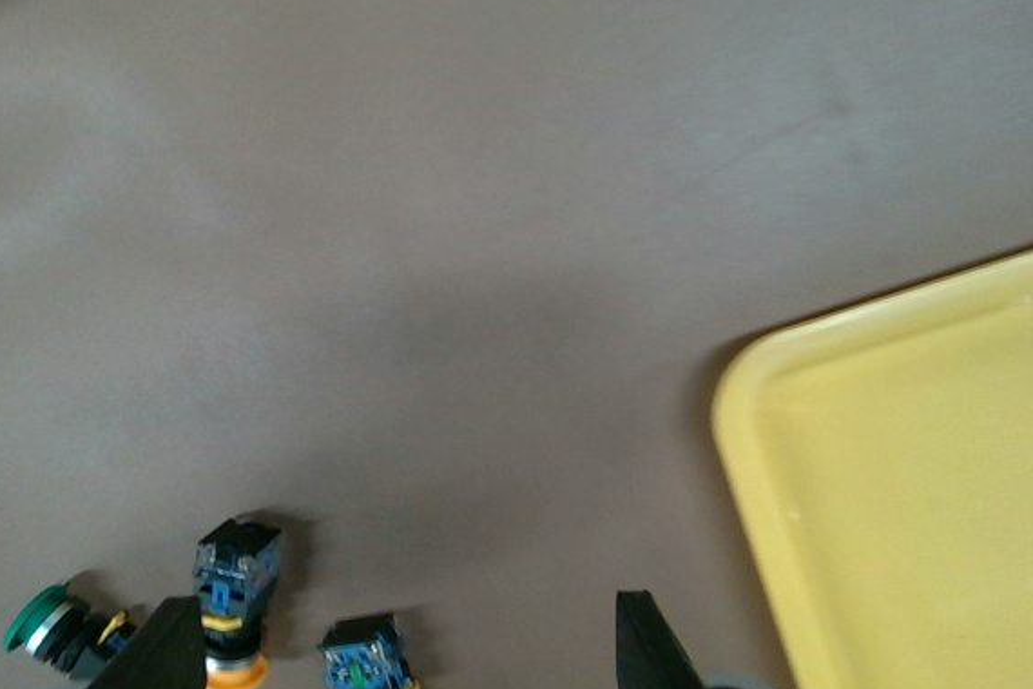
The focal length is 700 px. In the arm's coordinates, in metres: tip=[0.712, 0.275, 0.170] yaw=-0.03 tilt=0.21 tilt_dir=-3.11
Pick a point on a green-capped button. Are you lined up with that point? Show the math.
Green-capped button: pixel (53, 624)
Spot straight below the gripper: (506, 431)
Gap right in the image ≈ -0.231 m
Gap up in the image ≈ -0.104 m
Image right, in the arm's axes = (cos(yaw), sin(yaw)) = (cos(-0.03), sin(-0.03)) = (1.000, -0.030)
Image up, in the arm's axes = (-sin(yaw), cos(yaw)) = (0.030, 1.000)
Move = gap right × image right + gap up × image up = -0.231 × (1.000, -0.030) + (-0.104) × (0.030, 1.000) = (-0.234, -0.097) m
Goal = tip + move = (0.712, 0.275) + (-0.234, -0.097) = (0.478, 0.178) m
Length of the move = √((-0.234)² + (-0.097)²) = 0.253 m
Lined up (within 0.02 m)? 0.253 ≥ 0.02, so no
